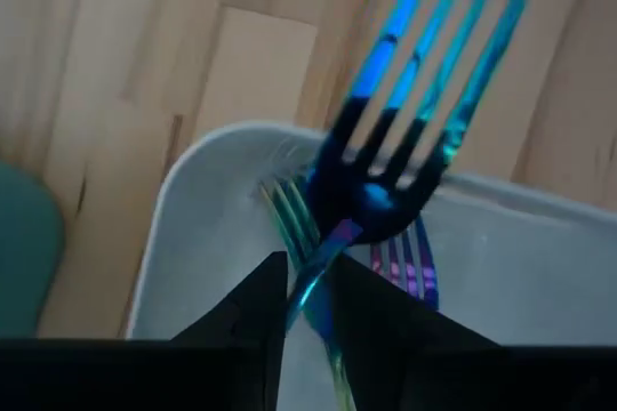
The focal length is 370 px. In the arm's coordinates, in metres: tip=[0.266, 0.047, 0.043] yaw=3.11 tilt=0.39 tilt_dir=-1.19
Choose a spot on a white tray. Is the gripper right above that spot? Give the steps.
White tray: at (538, 256)
Spot straight below the gripper: (325, 253)
Gap right in the image ~ 0.088 m
Gap up in the image ~ 0.000 m
Image right, in the arm's axes = (cos(yaw), sin(yaw)) = (cos(3.11), sin(3.11)) = (-1.000, 0.032)
Image up, in the arm's axes = (-sin(yaw), cos(yaw)) = (-0.032, -1.000)
Move = gap right * image right + gap up * image up = 0.088 * (-1.000, 0.032) + 0.000 * (-0.032, -1.000) = (-0.088, 0.003) m
Goal = tip + move = (0.266, 0.047) + (-0.088, 0.003) = (0.178, 0.050) m
Length of the move = sqrt((-0.088)**2 + 0.003**2) = 0.088 m
Lined up (within 0.02 m)? 0.088 >= 0.02, so no
